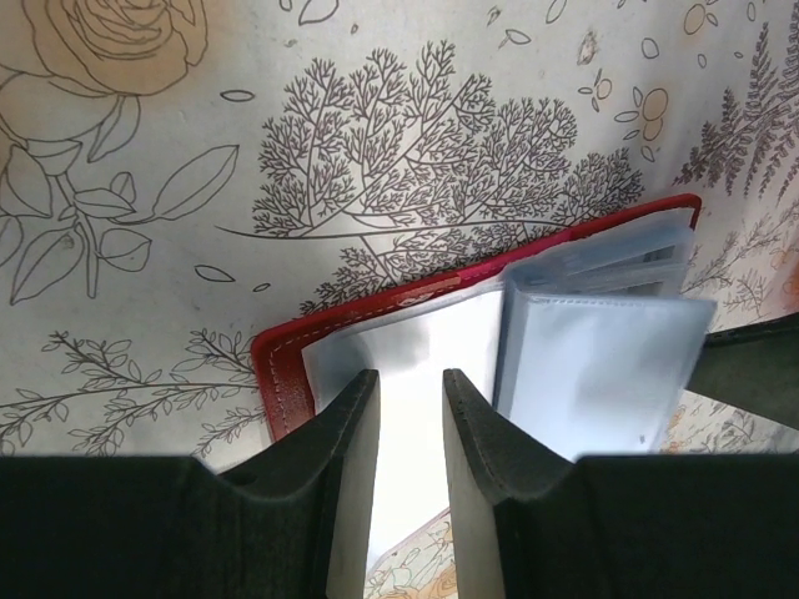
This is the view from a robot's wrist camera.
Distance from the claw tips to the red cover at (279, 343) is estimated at 1.5 inches.
